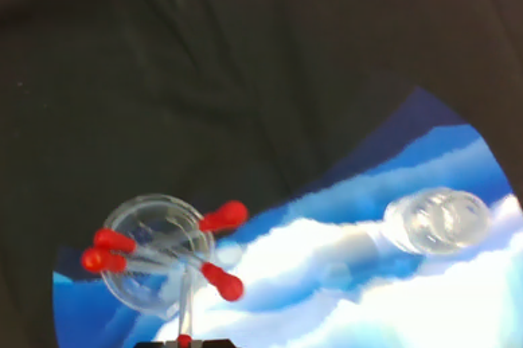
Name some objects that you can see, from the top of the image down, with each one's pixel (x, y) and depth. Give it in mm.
- clear glass cup: [147, 218]; 386 mm
- clear glass cup: [441, 221]; 410 mm

